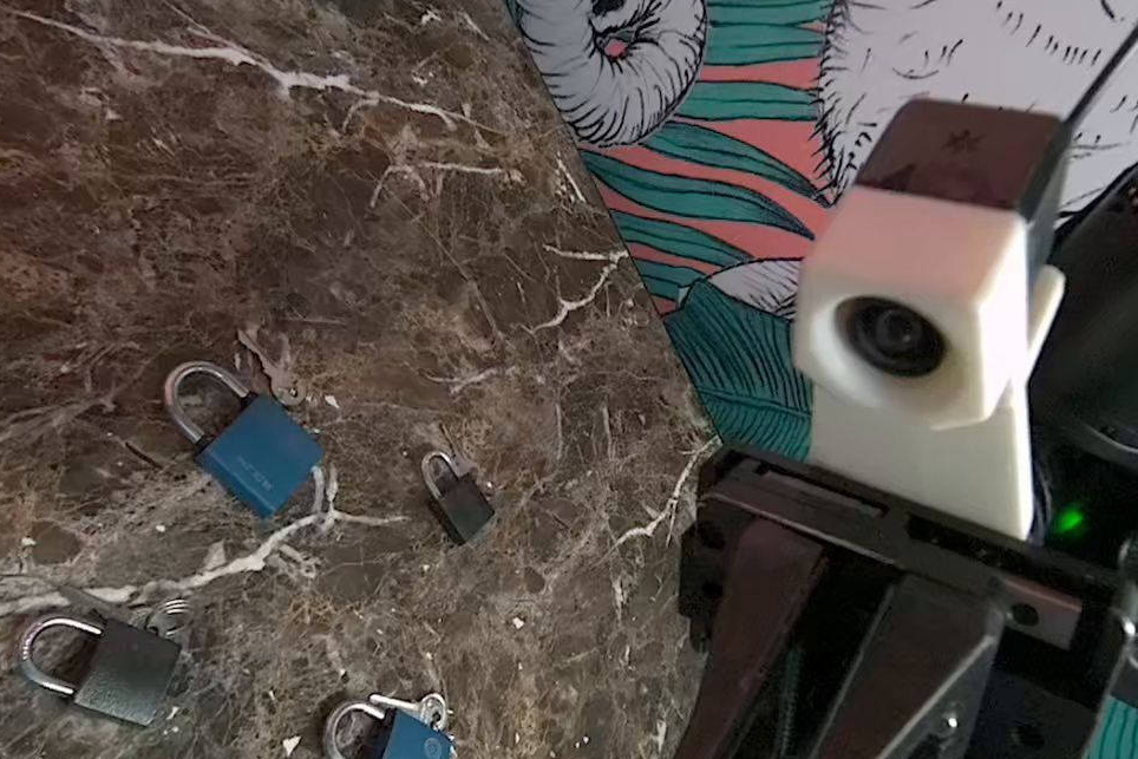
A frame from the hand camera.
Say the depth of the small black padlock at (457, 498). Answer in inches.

17.8 inches.

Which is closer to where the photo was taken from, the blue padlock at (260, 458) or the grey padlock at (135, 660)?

The grey padlock.

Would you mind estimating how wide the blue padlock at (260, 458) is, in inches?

1.6 inches.

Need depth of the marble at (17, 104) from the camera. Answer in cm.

34.8 centimeters.

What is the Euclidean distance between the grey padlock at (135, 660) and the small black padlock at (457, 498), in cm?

18.1 centimeters.

